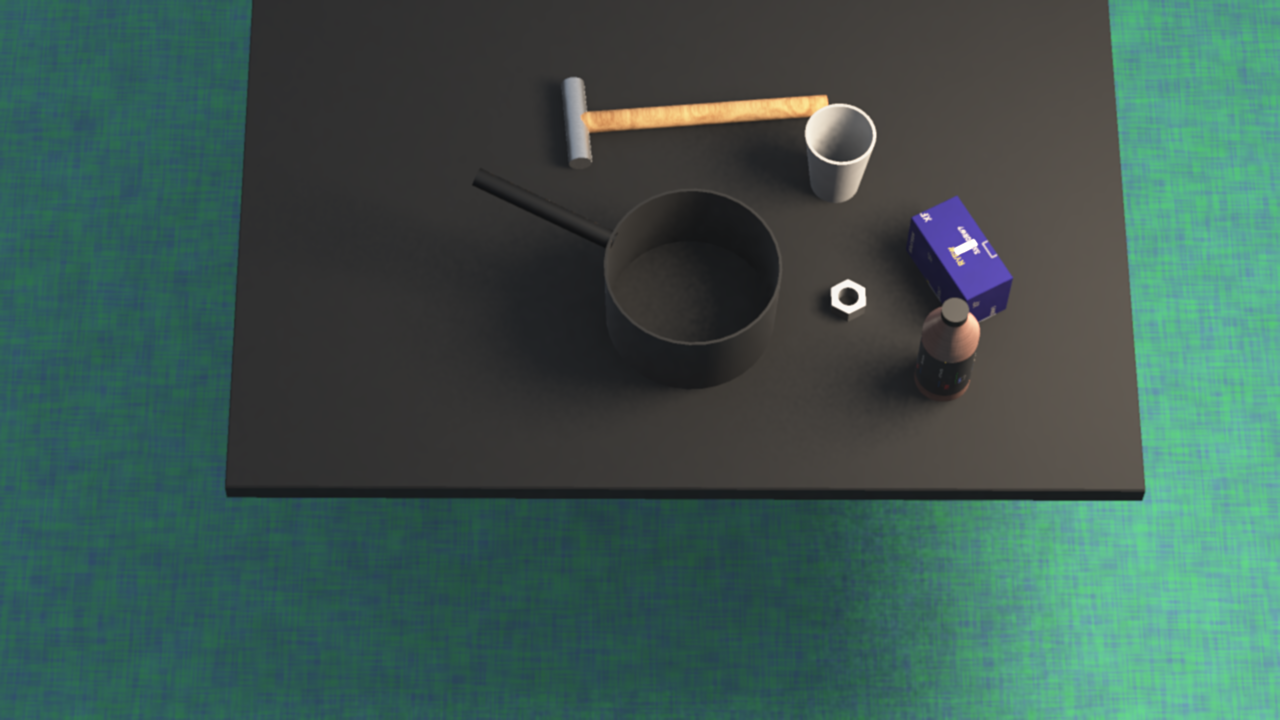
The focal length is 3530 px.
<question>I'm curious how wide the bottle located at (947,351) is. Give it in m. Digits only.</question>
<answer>0.06</answer>
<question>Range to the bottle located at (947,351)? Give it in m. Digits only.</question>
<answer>3.91</answer>
